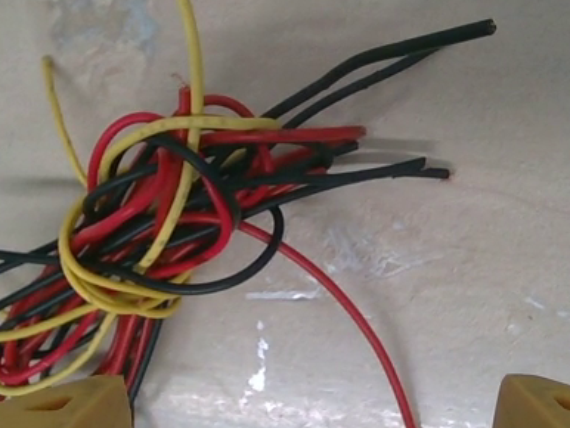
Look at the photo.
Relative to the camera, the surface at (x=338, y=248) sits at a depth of 19.5 centimeters.
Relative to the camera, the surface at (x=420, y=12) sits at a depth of 17.9 centimeters.
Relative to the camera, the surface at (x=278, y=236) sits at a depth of 18.3 centimeters.
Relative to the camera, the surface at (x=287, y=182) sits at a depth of 17.7 centimeters.
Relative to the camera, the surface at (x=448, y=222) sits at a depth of 18.4 centimeters.
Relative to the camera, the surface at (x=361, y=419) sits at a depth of 20.0 centimeters.
